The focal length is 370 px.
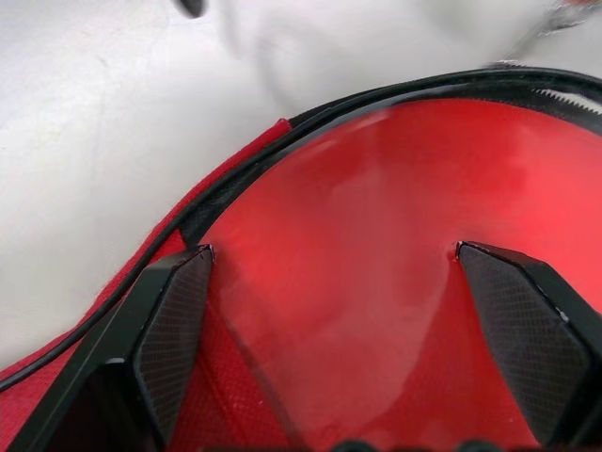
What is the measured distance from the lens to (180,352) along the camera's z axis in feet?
0.247

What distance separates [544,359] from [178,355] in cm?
7.0

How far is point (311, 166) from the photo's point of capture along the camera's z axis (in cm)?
10.8

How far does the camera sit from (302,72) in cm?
13.6

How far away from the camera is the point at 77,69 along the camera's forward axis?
0.444 feet

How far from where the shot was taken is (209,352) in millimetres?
89

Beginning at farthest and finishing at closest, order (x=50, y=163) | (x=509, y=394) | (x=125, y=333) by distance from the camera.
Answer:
(x=50, y=163)
(x=509, y=394)
(x=125, y=333)

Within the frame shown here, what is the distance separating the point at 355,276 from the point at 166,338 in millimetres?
51

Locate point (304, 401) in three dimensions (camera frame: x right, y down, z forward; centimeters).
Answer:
(0.2, 4.2, 8.8)

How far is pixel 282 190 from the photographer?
106mm

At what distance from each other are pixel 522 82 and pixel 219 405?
5.11 inches

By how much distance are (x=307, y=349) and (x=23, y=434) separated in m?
0.058

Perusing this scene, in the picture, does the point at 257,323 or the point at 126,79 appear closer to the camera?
the point at 257,323

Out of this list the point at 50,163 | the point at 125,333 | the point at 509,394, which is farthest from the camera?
the point at 50,163

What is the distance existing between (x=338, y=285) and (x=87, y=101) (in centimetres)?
10.8

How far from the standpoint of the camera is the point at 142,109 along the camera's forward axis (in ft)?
0.422

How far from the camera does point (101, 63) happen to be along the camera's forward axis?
136 millimetres

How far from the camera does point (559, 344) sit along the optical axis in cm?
6.4

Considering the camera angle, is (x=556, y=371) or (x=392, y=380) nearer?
(x=556, y=371)

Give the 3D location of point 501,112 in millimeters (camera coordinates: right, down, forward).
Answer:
(65, -36, 116)

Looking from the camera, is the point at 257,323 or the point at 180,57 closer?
the point at 257,323

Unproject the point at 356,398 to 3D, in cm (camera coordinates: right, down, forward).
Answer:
(1.4, 4.2, 8.9)

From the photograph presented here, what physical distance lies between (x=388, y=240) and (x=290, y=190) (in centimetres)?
3.1
